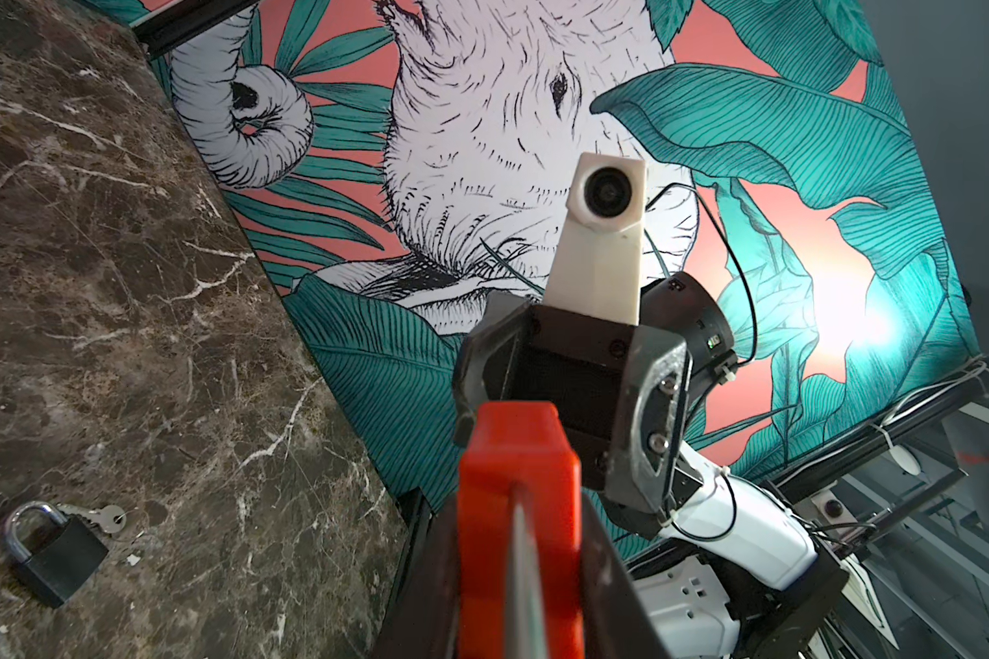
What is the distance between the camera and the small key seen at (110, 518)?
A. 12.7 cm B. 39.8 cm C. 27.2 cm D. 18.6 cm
C
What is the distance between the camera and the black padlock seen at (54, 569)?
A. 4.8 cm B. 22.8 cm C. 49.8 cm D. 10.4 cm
B
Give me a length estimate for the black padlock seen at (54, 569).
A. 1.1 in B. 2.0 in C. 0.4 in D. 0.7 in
B
